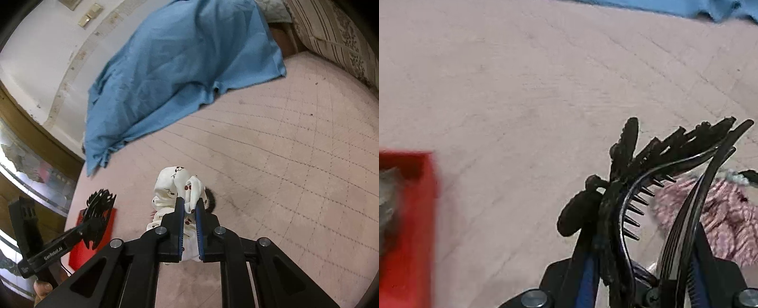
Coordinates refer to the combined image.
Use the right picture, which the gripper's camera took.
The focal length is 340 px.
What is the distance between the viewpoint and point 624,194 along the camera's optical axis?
0.376ft

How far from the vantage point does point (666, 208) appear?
245 mm

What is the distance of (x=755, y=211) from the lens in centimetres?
21.8

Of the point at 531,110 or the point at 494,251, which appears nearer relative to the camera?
the point at 494,251

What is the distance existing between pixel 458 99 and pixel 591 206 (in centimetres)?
21.3

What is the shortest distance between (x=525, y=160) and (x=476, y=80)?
9.7cm

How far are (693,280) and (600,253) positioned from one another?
0.029 meters

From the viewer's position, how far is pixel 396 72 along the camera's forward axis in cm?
29.8

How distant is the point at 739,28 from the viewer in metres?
0.413

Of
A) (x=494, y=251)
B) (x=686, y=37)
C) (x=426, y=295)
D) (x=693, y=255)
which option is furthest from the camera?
(x=686, y=37)

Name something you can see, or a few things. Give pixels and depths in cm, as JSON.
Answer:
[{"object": "pink knitted scrunchie", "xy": [730, 221], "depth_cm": 21.6}, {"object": "black plastic comb hair clip", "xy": [612, 220], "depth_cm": 10.7}, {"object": "pink quilted bed", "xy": [478, 104], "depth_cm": 28.7}]

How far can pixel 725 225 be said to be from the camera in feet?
0.705

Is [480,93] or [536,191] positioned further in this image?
[480,93]

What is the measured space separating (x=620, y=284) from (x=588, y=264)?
1.7 centimetres

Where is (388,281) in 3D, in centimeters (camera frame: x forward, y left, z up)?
(19.1, 12.1, -8.1)

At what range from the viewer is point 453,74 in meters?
0.304

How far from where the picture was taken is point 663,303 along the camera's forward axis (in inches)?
3.81

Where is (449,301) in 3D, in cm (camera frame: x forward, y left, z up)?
(19.5, 7.9, -9.1)
